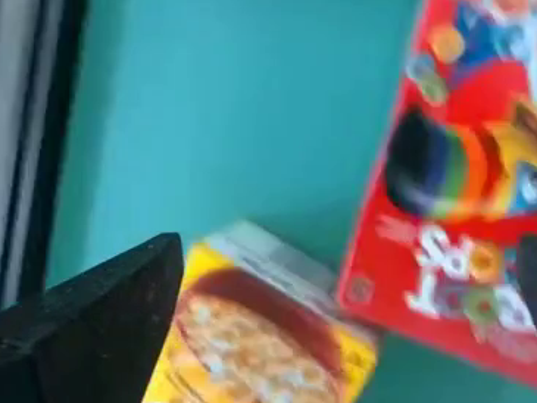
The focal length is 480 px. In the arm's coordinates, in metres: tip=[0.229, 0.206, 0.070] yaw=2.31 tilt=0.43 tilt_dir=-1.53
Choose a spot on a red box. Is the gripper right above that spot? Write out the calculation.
Red box: pixel (525, 181)
Spot straight below the gripper: (377, 230)
Error right in the picture ≈ 0.039 m
Error up in the picture ≈ 0.015 m
Picture right, in the arm's axes = (cos(yaw), sin(yaw)) = (cos(2.31), sin(2.31)) = (-0.674, 0.739)
Picture up, in the arm's axes = (-sin(yaw), cos(yaw)) = (-0.739, -0.674)
Move = error right * picture right + error up * picture up = 0.039 * (-0.674, 0.739) + 0.015 * (-0.739, -0.674) = (-0.037, 0.019) m
Target = tip + move = (0.229, 0.206) + (-0.037, 0.019) = (0.192, 0.225) m
Distance to move = sqrt((-0.037)^2 + 0.019^2) = 0.042 m
Lined up (within 0.02 m)? 0.042 >= 0.02, so no
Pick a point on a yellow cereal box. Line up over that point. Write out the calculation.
Yellow cereal box: pixel (261, 358)
Spot straight below the gripper: (377, 230)
Error right in the picture ≈ -0.040 m
Error up in the picture ≈ -0.046 m
Picture right, in the arm's axes = (cos(yaw), sin(yaw)) = (cos(2.31), sin(2.31)) = (-0.674, 0.739)
Picture up, in the arm's axes = (-sin(yaw), cos(yaw)) = (-0.739, -0.674)
Move = error right * picture right + error up * picture up = -0.040 * (-0.674, 0.739) + (-0.046) * (-0.739, -0.674) = (0.061, 0.001) m
Target = tip + move = (0.229, 0.206) + (0.061, 0.001) = (0.290, 0.207) m
Distance to move = sqrt(0.061^2 + 0.001^2) = 0.061 m
Lined up to begin with (within 0.02 m)? 0.061 >= 0.02, so no
